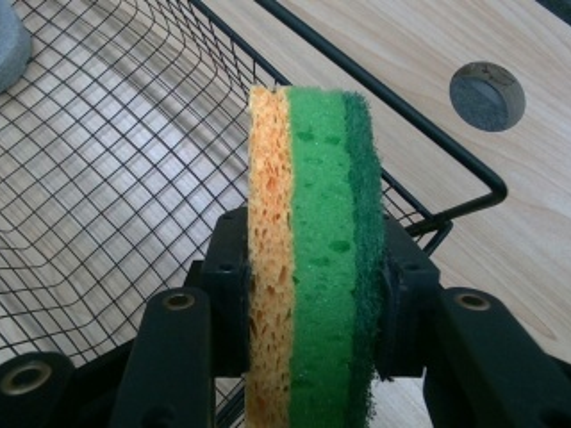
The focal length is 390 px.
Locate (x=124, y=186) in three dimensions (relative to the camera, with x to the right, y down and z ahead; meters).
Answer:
(-0.090, -0.015, 0.214)

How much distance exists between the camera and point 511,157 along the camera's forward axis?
9.49 inches

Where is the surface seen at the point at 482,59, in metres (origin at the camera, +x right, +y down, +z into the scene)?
(0.128, -0.100, 0.255)

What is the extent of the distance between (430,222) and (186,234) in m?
0.125

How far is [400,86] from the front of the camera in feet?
0.804

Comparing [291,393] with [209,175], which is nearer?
[291,393]

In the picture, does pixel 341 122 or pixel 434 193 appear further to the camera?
pixel 434 193

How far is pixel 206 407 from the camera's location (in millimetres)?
49

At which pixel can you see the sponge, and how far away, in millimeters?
[314, 248], 76 millimeters

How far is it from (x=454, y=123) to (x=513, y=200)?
0.058 m

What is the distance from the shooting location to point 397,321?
75 mm

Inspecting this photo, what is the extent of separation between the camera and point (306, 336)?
0.075m

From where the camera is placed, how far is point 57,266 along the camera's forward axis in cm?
20.0

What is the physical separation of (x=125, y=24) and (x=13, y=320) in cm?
18.3

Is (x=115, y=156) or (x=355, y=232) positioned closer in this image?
(x=355, y=232)

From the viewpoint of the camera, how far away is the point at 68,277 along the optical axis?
19.9cm

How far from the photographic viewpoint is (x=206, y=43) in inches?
9.34

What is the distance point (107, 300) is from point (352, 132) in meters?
0.170
